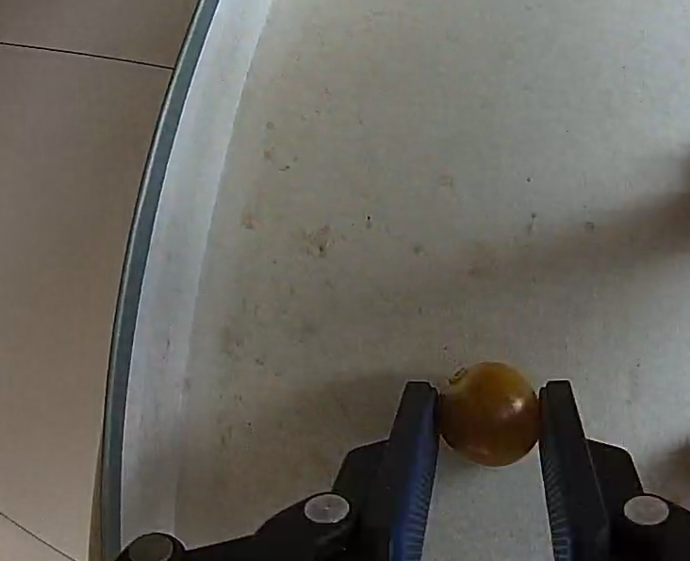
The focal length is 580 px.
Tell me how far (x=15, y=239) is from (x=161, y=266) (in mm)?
875

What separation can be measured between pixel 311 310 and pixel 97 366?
0.744 metres

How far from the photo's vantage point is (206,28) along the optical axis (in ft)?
0.408

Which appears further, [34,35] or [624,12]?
[34,35]

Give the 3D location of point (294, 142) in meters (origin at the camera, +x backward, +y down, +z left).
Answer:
(-0.149, -0.035, 0.014)

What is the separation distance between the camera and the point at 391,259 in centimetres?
14.0

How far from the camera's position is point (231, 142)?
15.2 centimetres

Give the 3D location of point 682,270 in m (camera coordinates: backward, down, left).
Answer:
(-0.127, -0.002, -0.083)

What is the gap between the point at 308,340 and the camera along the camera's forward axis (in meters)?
0.140

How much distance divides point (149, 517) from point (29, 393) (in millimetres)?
821

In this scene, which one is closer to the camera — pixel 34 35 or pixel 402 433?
pixel 402 433

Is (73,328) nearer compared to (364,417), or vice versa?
(364,417)

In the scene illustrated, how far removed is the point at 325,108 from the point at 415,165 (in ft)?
0.095

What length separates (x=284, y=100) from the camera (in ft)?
0.496

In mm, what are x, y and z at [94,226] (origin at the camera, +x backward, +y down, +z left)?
(-812, -73, 379)

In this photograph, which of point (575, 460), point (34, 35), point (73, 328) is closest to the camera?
point (575, 460)

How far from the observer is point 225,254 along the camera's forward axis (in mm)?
147

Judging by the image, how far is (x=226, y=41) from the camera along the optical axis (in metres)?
0.136

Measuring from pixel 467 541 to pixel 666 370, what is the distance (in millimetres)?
64

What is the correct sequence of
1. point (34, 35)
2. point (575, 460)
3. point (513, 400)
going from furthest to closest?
point (34, 35)
point (513, 400)
point (575, 460)

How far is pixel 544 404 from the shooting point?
10.9cm

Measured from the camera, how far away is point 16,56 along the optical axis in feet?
2.962

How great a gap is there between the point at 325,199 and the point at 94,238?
0.763 meters
